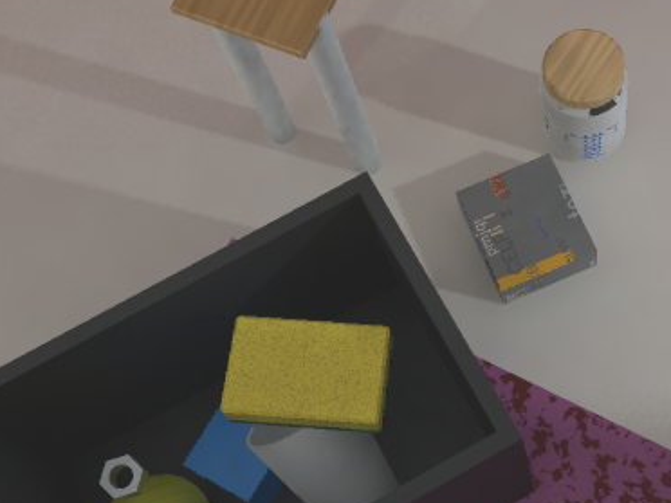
**How far is the jar located at 583,94 from where the picture was taken, in inches? Tell me briefly.**
It's 33.5 inches away.

**distance camera the nut located at 110,473
(Unit: inches) Tell me briefly.**
It's 32.7 inches away.

**Where along the depth axis is the box located at 527,228, counting from the camera, in inches? Tell me briefly.**
About 35.3 inches.

**the camera and pixel 262,287 less than 20 inches apart? Write 1 for yes and 0 for no.**
0

**What's the length of the vector from the box located at 527,228 to pixel 262,287, in inches? Tell me briefly.**
roughly 8.1 inches

**Camera-to-pixel 181,42 range, in inches? Tell me briefly.**
Pixel 181,42 sits about 41.3 inches away.

**What distance is pixel 484,435 from the camera at, in inches? Tell me briefly.**
Close to 34.3 inches.

**Straight-line distance, the nut located at 110,473 to the jar located at 583,94, in inches? Tell me briefly.**
Roughly 16.3 inches.

